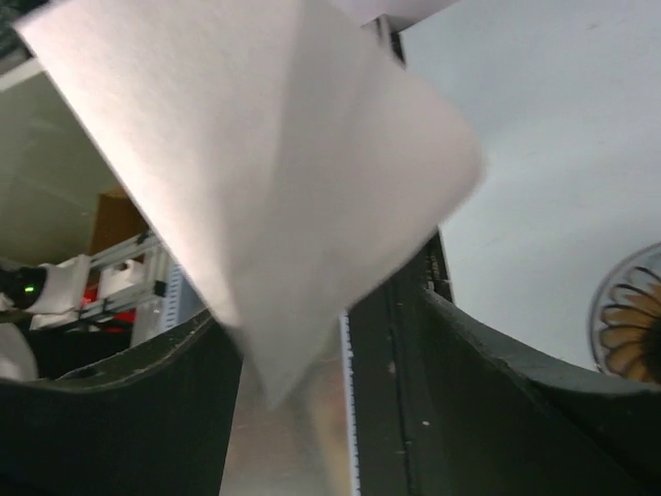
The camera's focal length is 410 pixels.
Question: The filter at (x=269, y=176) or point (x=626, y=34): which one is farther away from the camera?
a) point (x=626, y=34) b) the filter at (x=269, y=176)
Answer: a

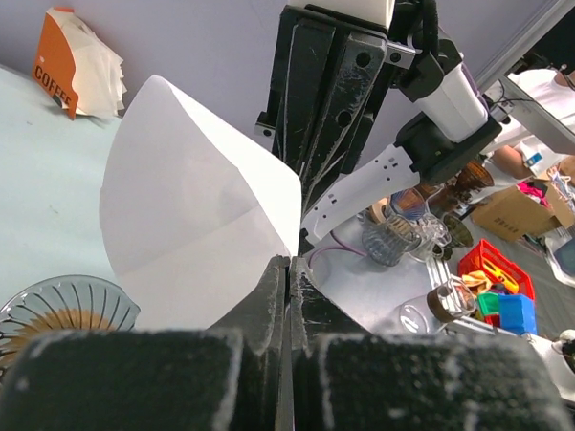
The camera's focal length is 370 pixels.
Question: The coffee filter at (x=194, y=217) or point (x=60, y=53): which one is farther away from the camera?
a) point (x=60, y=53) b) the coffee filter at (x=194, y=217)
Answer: a

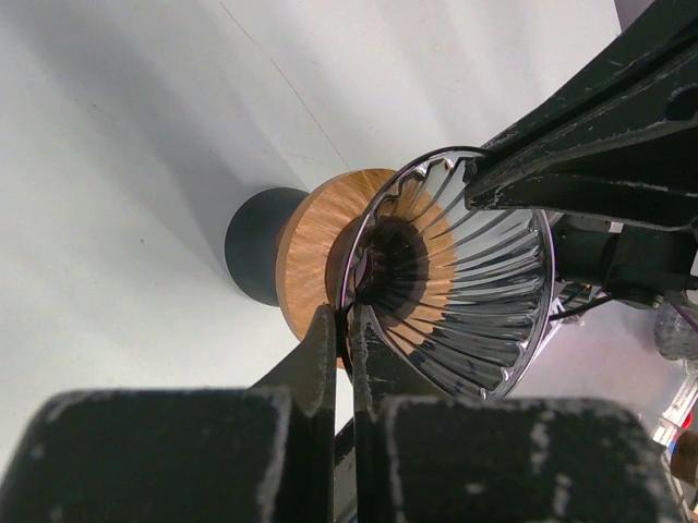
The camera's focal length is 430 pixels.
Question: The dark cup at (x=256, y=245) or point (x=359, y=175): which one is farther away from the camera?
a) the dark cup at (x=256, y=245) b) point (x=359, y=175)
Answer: a

